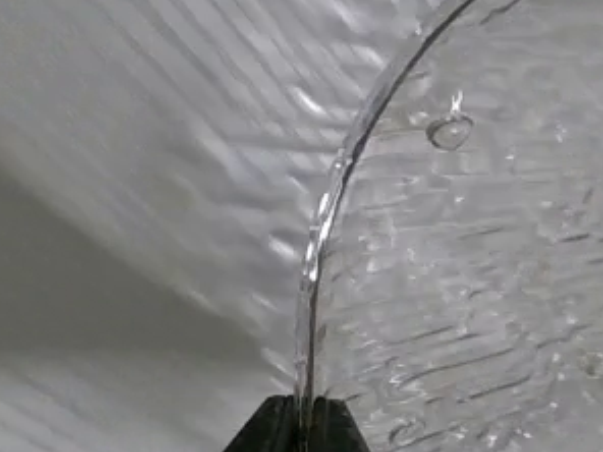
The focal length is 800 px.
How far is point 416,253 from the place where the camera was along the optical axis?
0.159 m

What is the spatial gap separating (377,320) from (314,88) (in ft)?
0.168

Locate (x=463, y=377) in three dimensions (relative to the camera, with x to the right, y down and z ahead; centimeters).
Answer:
(3.7, 3.5, 18.0)

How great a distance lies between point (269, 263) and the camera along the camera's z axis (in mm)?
145

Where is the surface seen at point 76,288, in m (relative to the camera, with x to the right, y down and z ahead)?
(-0.037, 0.010, 0.131)

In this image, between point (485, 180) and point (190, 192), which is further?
point (485, 180)

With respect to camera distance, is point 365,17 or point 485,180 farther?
point 485,180

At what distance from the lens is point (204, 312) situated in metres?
0.143

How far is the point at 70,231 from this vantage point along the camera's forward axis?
126 millimetres

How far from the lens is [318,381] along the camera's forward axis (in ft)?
0.527

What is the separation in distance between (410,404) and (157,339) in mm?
64

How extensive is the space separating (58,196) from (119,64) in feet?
0.072

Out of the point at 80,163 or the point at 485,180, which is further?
the point at 485,180

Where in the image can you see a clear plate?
[591,214]

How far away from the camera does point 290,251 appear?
146 mm

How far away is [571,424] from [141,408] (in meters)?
0.118

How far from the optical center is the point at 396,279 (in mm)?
159

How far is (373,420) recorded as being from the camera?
0.172 metres
